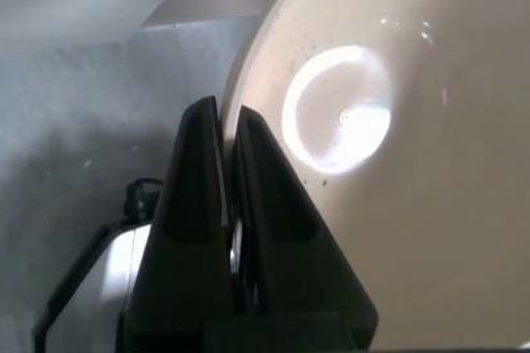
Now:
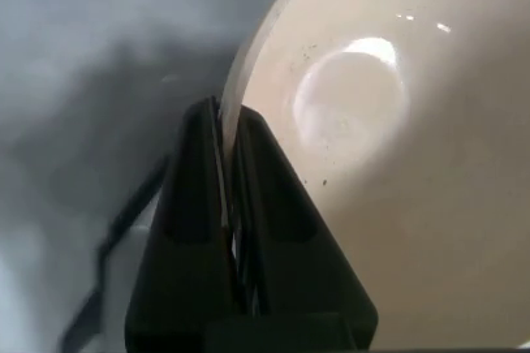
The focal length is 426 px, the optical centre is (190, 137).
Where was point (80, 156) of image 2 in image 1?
[10, 243]
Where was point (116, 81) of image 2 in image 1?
[46, 168]
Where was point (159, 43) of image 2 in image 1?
[86, 132]
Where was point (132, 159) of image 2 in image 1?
[62, 242]
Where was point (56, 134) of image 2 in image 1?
out of view
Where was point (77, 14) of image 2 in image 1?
[9, 109]
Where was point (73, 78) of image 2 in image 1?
[4, 168]
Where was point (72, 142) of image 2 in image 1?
[2, 229]
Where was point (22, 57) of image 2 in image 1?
out of view
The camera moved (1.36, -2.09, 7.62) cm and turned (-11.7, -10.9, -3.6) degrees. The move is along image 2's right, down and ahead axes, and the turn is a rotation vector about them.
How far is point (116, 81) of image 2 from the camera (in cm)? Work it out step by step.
Match in image 1: (46, 168)
Lens distortion: small
Corrected for the turn = (46, 168) rotated by (11.7, 10.9, 3.6) degrees = (132, 75)
Shift in x = 132 - 116 = 16 px
Pixels from centre = 132 - 190 = -58 px
Depth = (focal length * move right - pixels from centre * move ahead) / shift = (426 * 1.36 - (-58) * 7.62) / 16 = (579.36 - (-441.96)) / 16 = 1021.32 / 16 = 63.8 cm
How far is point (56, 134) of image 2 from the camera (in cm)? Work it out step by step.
Match in image 1: out of view, so can't triangulate
Depth ~ 65.3 cm
